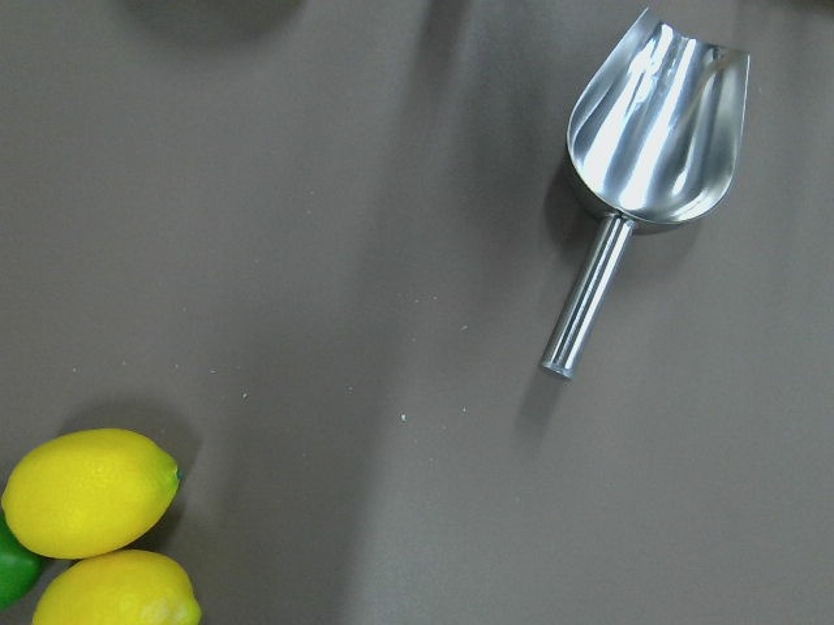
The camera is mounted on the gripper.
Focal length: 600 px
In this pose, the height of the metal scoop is 5.4 centimetres.
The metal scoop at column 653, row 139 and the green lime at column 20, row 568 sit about 42.9 centimetres from each other.
